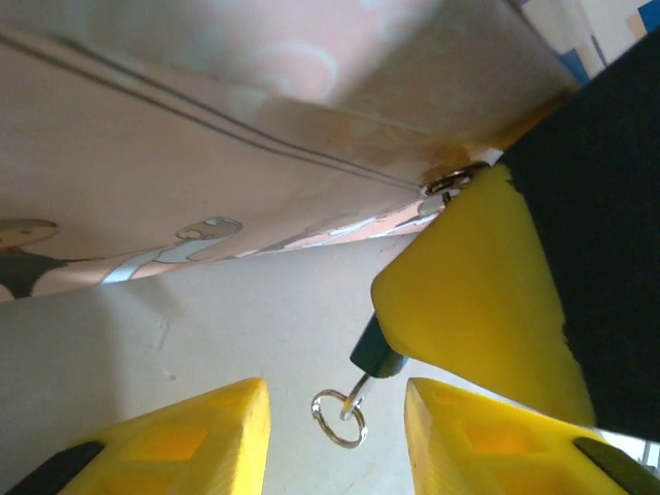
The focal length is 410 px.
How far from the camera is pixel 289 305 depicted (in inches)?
4.99

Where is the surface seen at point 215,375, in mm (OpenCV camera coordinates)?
(-29, 33, 103)

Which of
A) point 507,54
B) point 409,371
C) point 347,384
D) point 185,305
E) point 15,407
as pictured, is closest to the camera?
point 507,54

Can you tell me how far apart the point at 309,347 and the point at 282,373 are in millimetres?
14

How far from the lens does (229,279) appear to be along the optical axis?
114 mm

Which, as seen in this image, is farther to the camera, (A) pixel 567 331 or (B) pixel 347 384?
(B) pixel 347 384

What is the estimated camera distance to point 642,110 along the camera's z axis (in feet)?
0.143

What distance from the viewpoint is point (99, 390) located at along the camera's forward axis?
0.274ft

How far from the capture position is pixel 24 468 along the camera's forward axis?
0.236 ft

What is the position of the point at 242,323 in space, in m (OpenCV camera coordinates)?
(-0.024, 0.021, 0.113)

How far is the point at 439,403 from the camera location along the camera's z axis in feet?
0.248

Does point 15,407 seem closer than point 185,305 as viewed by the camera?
Yes

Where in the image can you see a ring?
(339, 419)

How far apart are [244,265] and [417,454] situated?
0.067 m

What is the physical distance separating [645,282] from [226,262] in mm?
95

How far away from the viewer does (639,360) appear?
4.5 centimetres

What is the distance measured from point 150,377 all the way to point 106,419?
0.012 meters

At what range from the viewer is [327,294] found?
0.141 meters
